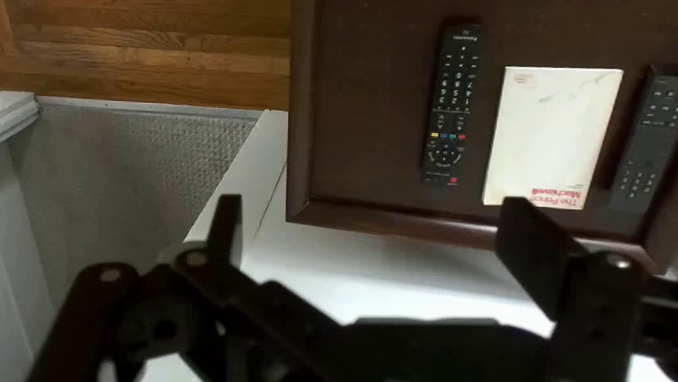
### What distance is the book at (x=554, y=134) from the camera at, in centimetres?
about 58.0 centimetres

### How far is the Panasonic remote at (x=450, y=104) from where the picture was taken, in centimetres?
about 57.4 centimetres

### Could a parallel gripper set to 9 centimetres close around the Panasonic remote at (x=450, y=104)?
yes

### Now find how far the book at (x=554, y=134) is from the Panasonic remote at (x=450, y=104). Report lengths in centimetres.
about 13.3 centimetres

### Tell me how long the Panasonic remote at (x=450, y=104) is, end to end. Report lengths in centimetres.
about 20.8 centimetres

